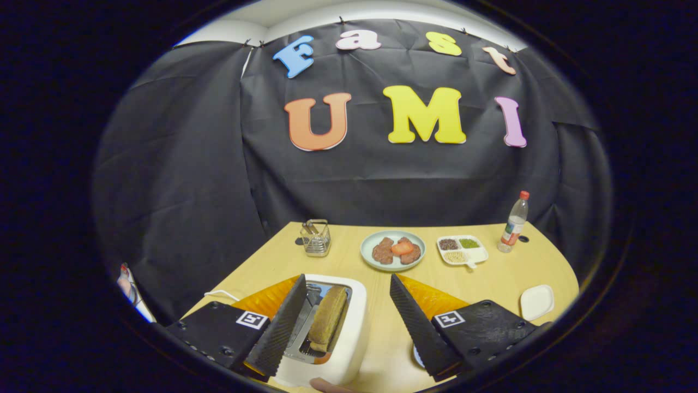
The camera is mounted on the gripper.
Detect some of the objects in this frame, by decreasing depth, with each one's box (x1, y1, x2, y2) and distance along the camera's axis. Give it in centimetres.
- orange letter: [284, 93, 351, 151]; 74.3 cm
- yellow letter: [383, 86, 466, 144]; 60.2 cm
- light blue plate: [360, 230, 426, 272]; 54.7 cm
- brown meat patty: [372, 237, 394, 265]; 50.2 cm
- metal wire basket: [300, 219, 331, 257]; 49.5 cm
- brown meat patty: [398, 237, 421, 265]; 46.5 cm
- white divided tray: [436, 235, 489, 269]; 41.8 cm

